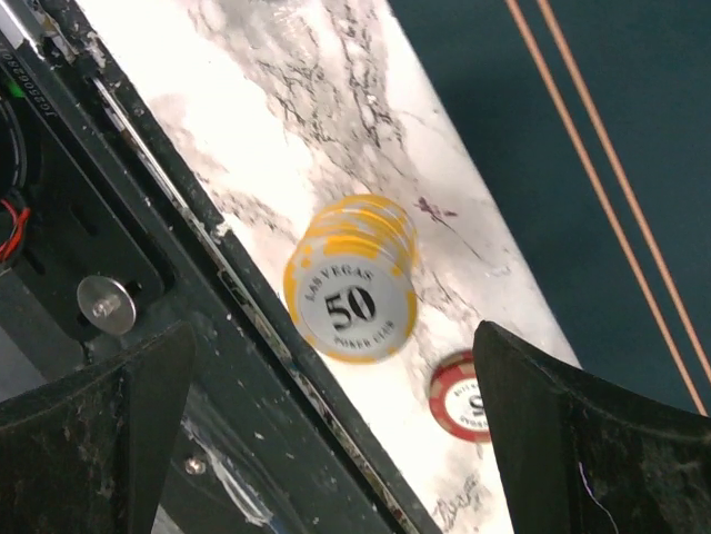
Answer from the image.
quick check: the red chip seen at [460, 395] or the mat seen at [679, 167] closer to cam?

Pretty sure it's the mat.

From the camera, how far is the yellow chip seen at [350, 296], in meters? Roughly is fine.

Close to 0.14 m.

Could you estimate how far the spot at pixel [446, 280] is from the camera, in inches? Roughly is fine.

Close to 7 in.

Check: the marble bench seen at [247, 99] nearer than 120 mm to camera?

No.

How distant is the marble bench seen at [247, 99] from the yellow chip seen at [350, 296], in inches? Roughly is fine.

They're about 3 in apart.

